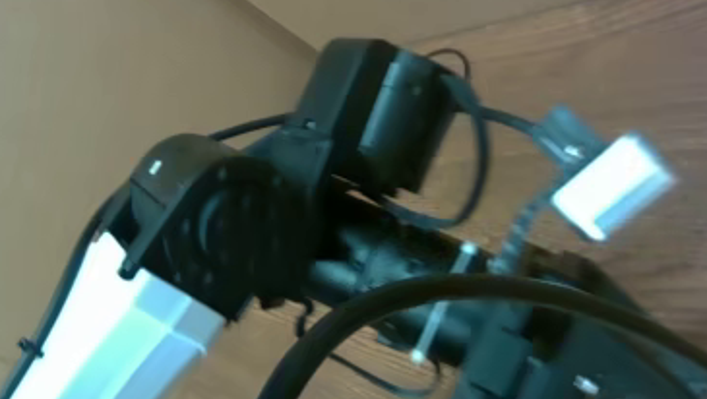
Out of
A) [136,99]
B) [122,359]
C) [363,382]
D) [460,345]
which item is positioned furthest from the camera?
[136,99]

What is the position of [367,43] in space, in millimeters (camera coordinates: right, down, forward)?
(5, -69, 292)

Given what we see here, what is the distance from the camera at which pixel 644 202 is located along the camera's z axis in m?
0.26

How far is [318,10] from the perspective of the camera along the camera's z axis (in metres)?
0.89

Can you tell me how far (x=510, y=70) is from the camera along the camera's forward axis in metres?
0.73

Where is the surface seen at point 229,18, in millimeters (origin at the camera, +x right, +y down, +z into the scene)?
(-193, -278, 976)

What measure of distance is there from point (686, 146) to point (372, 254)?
0.36m

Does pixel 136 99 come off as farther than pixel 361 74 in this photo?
Yes

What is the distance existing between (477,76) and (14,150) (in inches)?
23.26

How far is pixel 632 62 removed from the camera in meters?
0.62

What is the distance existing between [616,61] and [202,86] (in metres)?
0.57

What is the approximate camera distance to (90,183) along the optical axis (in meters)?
0.85

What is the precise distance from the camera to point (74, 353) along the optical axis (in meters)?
0.24

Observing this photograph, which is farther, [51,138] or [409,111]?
[51,138]

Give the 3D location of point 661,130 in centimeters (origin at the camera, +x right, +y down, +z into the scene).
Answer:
(24.8, -5.4, 56.9)

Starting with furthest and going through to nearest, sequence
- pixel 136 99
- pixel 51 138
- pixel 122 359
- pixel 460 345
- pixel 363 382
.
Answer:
pixel 136 99, pixel 51 138, pixel 363 382, pixel 460 345, pixel 122 359

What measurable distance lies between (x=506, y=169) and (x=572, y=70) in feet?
0.36

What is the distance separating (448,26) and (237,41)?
0.34 metres

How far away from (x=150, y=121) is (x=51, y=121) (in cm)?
14.3

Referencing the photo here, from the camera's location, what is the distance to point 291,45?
1.05 meters

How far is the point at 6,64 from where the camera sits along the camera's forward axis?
78.0 centimetres

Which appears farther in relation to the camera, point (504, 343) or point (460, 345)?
point (460, 345)

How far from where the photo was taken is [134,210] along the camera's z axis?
10.57 inches
